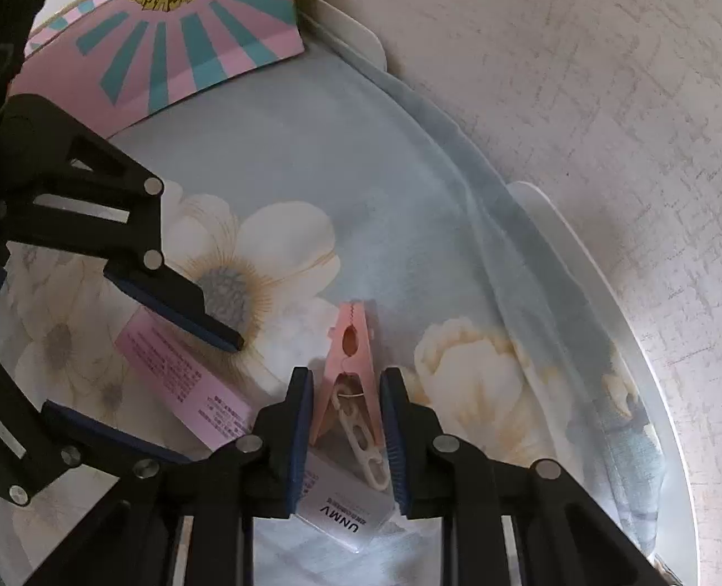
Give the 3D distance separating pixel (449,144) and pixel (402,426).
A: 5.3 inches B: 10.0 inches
A
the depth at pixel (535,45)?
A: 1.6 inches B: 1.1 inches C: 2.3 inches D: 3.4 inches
D
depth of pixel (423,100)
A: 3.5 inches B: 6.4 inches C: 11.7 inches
B
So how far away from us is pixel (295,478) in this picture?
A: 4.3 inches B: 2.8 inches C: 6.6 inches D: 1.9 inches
B
